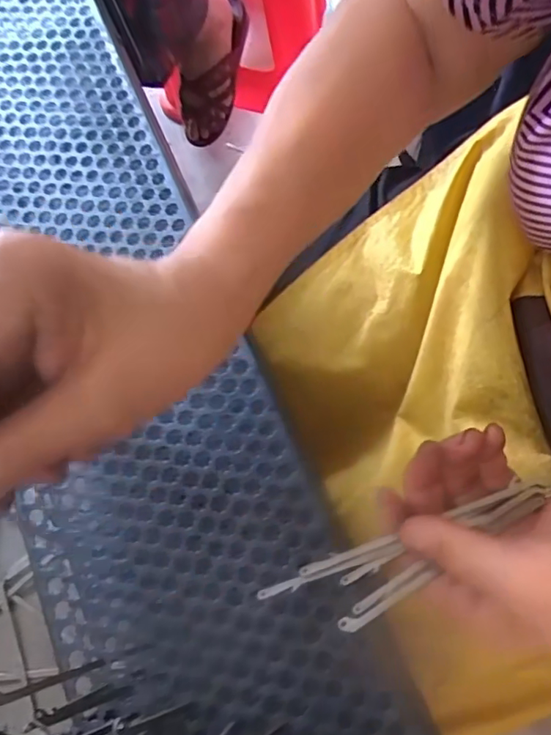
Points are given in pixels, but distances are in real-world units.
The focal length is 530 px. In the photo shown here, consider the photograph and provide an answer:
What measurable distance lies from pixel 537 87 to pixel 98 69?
26.1 cm

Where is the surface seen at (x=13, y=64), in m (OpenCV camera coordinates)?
(-0.162, -0.187, 0.372)

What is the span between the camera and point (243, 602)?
238 millimetres

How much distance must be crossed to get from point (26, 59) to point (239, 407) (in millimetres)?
273

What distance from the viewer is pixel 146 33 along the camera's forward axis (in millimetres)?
617

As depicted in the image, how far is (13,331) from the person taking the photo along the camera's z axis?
0.488ft

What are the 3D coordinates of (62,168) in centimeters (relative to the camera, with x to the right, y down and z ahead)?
(-12.4, -11.4, 34.1)

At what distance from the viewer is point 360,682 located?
21.5 centimetres

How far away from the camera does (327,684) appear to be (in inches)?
8.56

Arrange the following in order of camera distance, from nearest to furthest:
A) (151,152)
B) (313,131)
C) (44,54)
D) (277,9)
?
(313,131) < (151,152) < (44,54) < (277,9)

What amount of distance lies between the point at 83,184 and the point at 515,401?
0.28 meters

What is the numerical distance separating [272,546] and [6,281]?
0.16m

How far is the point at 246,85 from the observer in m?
0.94

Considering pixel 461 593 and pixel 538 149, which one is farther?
pixel 538 149

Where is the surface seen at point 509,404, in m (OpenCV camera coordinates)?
(0.140, 0.024, 0.299)

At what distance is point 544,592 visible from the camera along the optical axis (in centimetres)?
18.1

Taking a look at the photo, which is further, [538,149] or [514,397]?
[514,397]

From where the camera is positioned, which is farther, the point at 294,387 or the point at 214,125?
the point at 214,125

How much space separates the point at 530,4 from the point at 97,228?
24.0cm

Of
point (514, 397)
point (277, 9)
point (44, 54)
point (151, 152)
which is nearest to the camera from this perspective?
point (514, 397)

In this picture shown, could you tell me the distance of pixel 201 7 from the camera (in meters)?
0.71

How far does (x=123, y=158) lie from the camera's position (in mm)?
335

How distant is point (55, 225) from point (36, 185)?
0.03m
